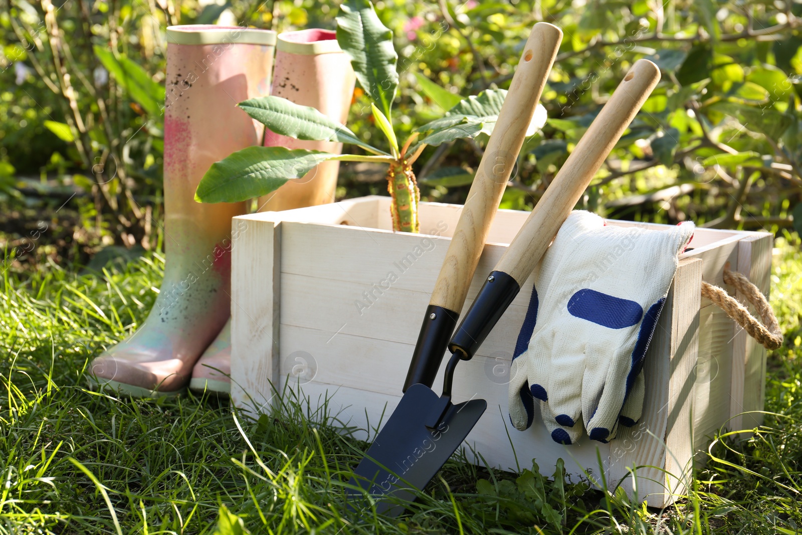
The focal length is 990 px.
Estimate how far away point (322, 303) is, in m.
0.89
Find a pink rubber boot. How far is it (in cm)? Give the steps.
Location: (190, 220)
Edge pixels: (155, 394), (228, 28)
Span in the image = √((228 − 155)² + (394 − 28)²) = 373 px
True span ≈ 36.8 cm
Distance from the camera = focal length × true span / span in the image = 990 × 36.8 / 373 = 97.7 cm
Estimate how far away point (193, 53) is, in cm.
94.7
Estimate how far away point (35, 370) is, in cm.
97.5
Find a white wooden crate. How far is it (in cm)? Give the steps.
Location: (379, 301)
Edge pixels: (235, 293), (760, 389)
Span in the image = √((760 − 235)² + (389 − 293)²) = 534 px
True span ≈ 46.7 cm
Distance from the camera = focal length × true span / span in the image = 990 × 46.7 / 534 = 86.6 cm
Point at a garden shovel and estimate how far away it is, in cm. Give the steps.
Location: (434, 412)
Edge pixels: (376, 509), (645, 59)
Span in the image = √((645 − 376)² + (509 − 59)²) = 524 px
True span ≈ 41.3 cm
Distance from the camera = focal length × true span / span in the image = 990 × 41.3 / 524 = 78.0 cm
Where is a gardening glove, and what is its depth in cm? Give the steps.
Location: (593, 326)
Edge pixels: (553, 437), (629, 227)
Span in the image = √((629 − 553)² + (437 − 227)²) = 223 px
True span ≈ 17.0 cm
Distance from the camera = focal length × true span / span in the image = 990 × 17.0 / 223 = 75.5 cm
